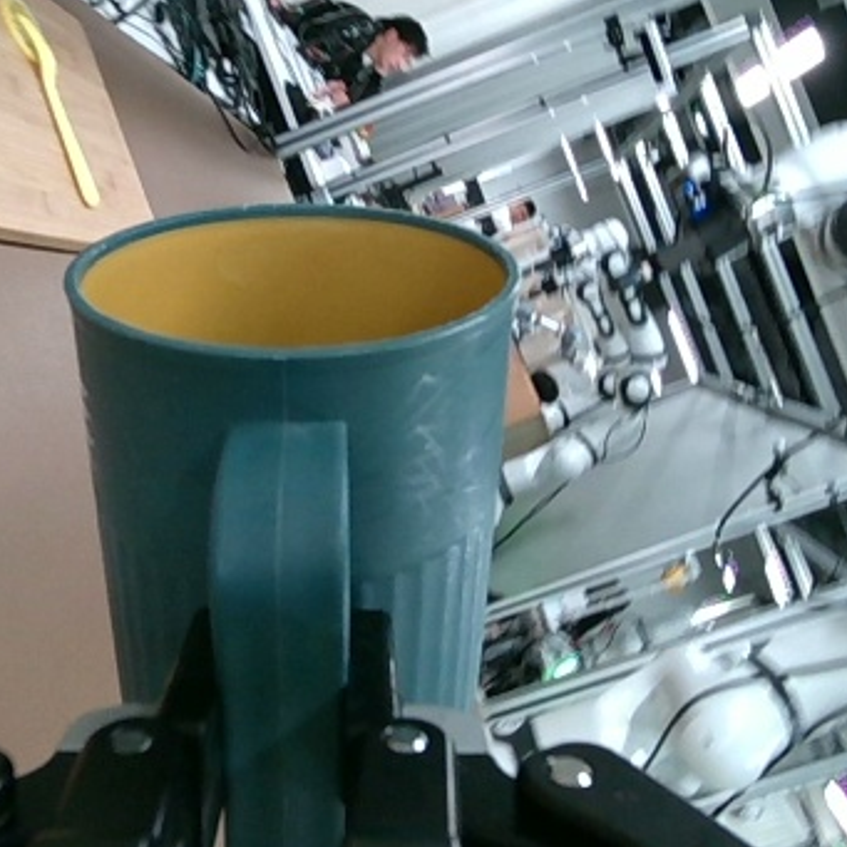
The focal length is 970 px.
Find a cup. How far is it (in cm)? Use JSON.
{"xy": [296, 363], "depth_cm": 13.1}
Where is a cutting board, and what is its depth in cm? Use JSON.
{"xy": [3, 160], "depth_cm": 62.2}
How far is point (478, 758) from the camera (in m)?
0.123
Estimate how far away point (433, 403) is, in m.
0.142
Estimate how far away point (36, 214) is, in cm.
63.9
